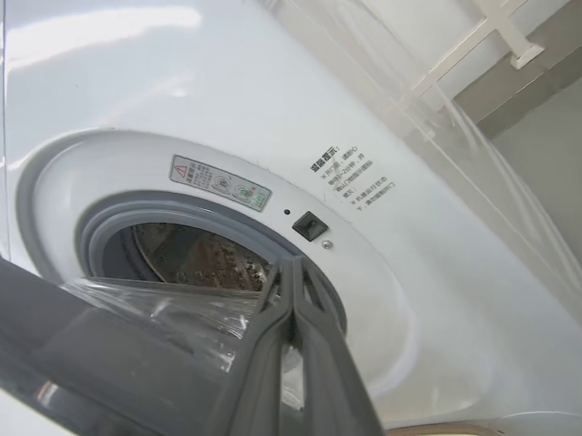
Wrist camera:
<question>Relative to the camera, is the point at (x=73, y=67) nearer than the point at (x=343, y=94)? Reply YES or NO.</question>
<answer>NO</answer>
<question>Relative to the camera, is the point at (x=56, y=56) nearer than the point at (x=40, y=149)? Reply YES or NO.</question>
<answer>YES</answer>
<question>Relative to the camera, is the point at (x=70, y=77) nearer than the point at (x=160, y=33)? Reply YES or NO.</question>
<answer>NO</answer>
<question>distance from the point at (x=70, y=77) to the point at (x=160, y=33)? Answer in a sentence.</question>
<answer>The segment joining the point at (x=70, y=77) and the point at (x=160, y=33) has a length of 80mm.</answer>
<question>Estimate depth: the point at (x=235, y=140). Answer in a sentence.</question>
<answer>The estimated depth of the point at (x=235, y=140) from the camera is 179mm.</answer>
